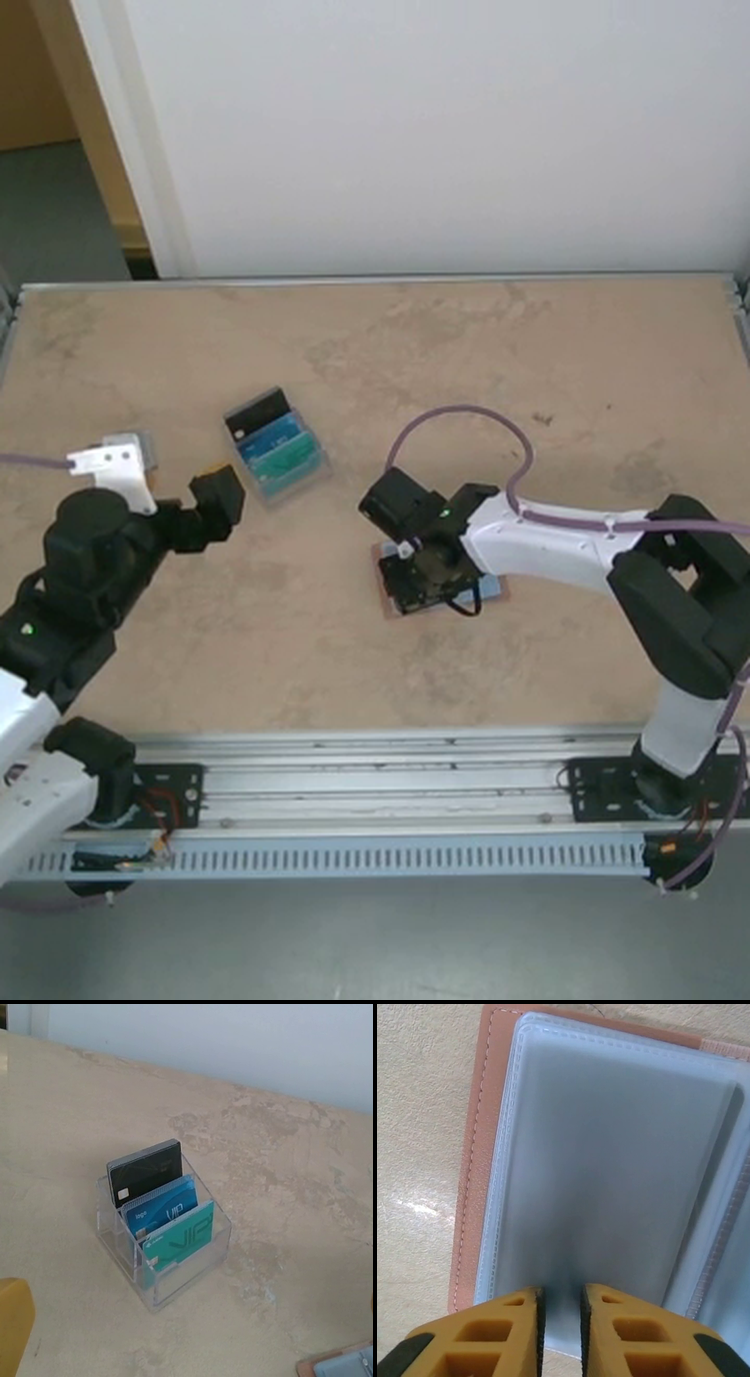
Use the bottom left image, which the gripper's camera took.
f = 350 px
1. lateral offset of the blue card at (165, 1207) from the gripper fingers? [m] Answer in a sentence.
Relative to the jaws, the side-to-side position of the blue card at (165, 1207) is 0.032 metres to the left.
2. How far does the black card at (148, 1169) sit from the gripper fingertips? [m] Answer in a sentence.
The black card at (148, 1169) is located 0.250 metres from the end effector's fingertips.
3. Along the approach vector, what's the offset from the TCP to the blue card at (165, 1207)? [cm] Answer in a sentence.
To be level with the blue card at (165, 1207), the gripper must still advance 21.0 centimetres.
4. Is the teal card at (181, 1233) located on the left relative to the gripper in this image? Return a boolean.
True
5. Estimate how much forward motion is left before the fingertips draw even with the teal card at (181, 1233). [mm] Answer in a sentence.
Looking down the gripper's axis, the fingertips are behind the teal card at (181, 1233) by 197 millimetres.
